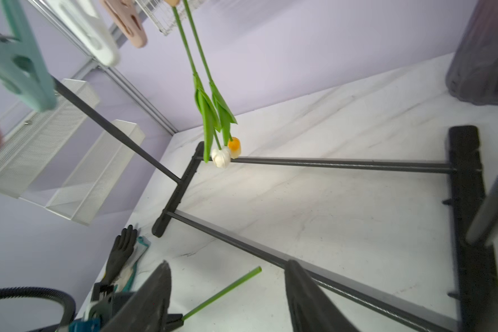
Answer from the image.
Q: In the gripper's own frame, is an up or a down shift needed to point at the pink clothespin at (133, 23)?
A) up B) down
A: A) up
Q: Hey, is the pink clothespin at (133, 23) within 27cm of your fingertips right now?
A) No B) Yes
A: B) Yes
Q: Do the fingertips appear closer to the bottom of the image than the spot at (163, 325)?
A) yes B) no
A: B) no
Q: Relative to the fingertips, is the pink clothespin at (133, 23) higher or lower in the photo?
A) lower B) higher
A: B) higher
